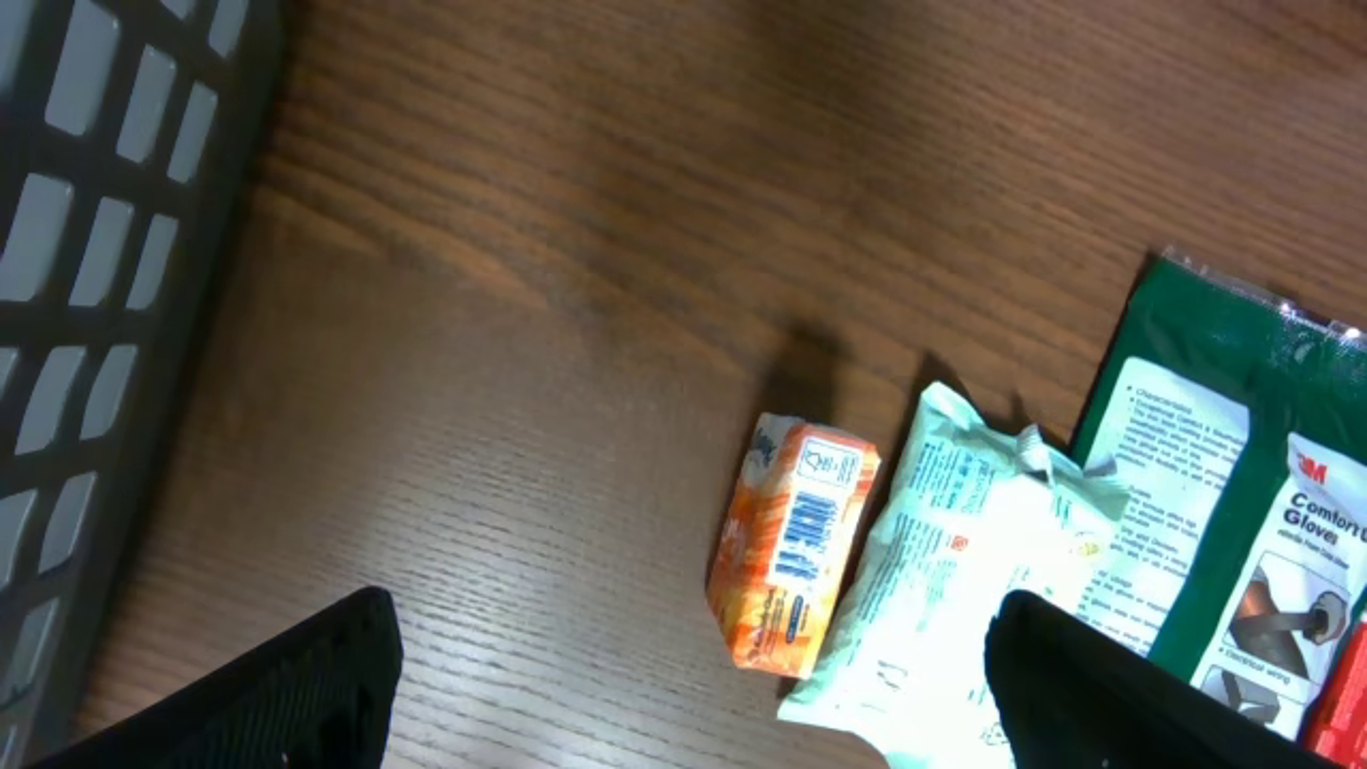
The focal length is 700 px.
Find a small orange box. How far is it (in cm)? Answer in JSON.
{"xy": [808, 468], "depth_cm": 20.3}
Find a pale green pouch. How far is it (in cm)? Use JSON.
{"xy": [998, 522], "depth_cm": 23.4}
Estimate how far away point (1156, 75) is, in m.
0.268
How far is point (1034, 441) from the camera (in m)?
0.242
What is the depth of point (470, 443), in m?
0.245
